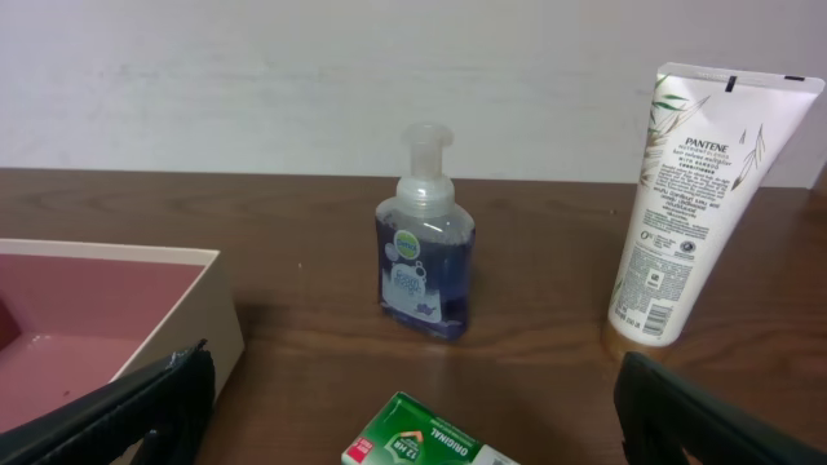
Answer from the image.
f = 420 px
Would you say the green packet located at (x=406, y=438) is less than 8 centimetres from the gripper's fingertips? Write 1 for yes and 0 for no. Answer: 0
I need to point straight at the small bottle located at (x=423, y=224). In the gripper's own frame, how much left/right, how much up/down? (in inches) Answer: You'd move 0.3 inches to the right and 1.8 inches down.
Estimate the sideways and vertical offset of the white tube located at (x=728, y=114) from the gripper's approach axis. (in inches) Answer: To line the gripper up with the white tube located at (x=728, y=114) in its own frame, it should move 6.9 inches to the right and 1.4 inches up.
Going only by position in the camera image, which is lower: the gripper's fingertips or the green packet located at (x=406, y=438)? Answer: The green packet located at (x=406, y=438) is lower in the camera image.
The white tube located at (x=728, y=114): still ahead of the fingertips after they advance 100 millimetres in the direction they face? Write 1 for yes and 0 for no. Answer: 1
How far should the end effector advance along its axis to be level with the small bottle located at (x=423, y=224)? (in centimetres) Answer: Around 19.7 centimetres forward.
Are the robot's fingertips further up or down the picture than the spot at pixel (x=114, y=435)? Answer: In the picture, the robot's fingertips appear further up.
